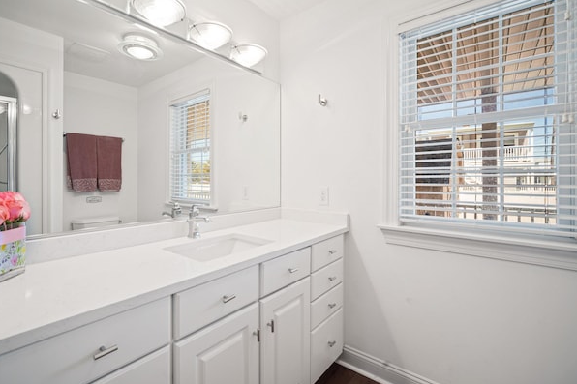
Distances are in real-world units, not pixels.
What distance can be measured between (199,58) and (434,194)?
157 centimetres

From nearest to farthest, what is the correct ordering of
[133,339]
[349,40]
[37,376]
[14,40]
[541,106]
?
1. [37,376]
2. [133,339]
3. [14,40]
4. [541,106]
5. [349,40]

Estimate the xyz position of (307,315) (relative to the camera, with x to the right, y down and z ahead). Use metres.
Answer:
(0.10, 0.66, 1.46)

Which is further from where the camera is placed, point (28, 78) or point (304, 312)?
point (304, 312)

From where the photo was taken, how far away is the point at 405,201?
65.9 inches

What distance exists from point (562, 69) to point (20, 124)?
7.51 ft

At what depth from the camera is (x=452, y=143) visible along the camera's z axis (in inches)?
59.6

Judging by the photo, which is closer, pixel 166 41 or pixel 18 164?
pixel 18 164

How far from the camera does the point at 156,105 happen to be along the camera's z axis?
1.39 meters

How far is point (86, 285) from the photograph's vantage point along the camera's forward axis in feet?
2.70

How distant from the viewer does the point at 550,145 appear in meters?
1.27

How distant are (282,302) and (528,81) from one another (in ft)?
5.13

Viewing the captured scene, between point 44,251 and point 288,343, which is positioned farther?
point 288,343

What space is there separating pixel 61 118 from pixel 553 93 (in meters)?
2.15

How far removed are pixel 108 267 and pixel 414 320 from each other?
160 centimetres

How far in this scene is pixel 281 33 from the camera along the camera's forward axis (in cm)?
219

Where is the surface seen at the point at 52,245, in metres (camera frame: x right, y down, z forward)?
(-0.94, 0.21, 1.07)

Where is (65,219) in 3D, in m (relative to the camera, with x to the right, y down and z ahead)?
(-0.94, 0.11, 1.12)

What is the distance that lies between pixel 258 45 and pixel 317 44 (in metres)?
0.42

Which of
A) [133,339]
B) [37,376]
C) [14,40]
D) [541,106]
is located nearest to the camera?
[37,376]

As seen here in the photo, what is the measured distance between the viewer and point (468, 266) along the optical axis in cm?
146

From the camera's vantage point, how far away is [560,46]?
1273mm

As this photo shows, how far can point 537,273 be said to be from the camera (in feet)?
4.28
